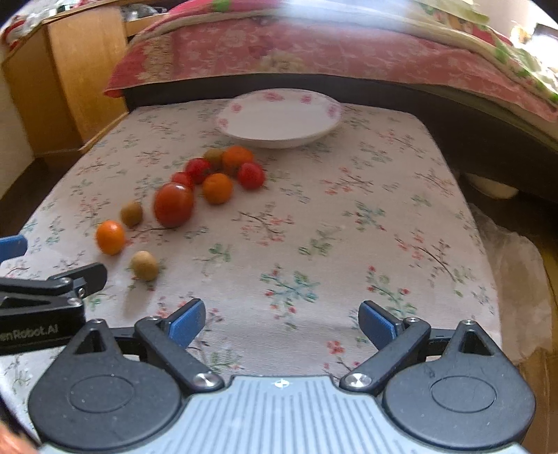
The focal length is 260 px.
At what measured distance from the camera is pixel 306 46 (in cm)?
35.5

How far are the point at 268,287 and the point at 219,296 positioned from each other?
0.129 feet

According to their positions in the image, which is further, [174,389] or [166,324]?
[166,324]

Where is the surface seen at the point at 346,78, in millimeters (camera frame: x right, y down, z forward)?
(115, -285, 377)

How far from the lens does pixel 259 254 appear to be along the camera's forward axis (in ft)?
0.729

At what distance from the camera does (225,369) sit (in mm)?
162

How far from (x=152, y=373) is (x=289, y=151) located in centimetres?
30.6

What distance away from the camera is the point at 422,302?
185 millimetres

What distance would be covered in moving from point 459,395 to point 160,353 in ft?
0.261

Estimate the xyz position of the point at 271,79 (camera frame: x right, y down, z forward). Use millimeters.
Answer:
(-17, -293, 402)

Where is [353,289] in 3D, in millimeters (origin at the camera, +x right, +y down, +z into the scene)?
(57, 37, 198)

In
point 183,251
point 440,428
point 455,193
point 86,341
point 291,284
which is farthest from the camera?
point 455,193

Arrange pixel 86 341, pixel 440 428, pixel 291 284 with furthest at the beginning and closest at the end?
pixel 291 284 → pixel 86 341 → pixel 440 428

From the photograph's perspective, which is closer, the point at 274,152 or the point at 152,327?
the point at 152,327

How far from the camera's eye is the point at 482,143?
0.390m

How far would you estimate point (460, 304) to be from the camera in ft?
0.588

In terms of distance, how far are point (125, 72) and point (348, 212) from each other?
534 mm

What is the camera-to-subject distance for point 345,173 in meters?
0.287

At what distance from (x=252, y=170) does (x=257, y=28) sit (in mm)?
317

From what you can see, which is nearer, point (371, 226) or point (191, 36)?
point (371, 226)

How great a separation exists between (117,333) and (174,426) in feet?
0.171

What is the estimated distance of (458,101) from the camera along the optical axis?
35.2 cm

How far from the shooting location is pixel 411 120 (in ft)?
1.222
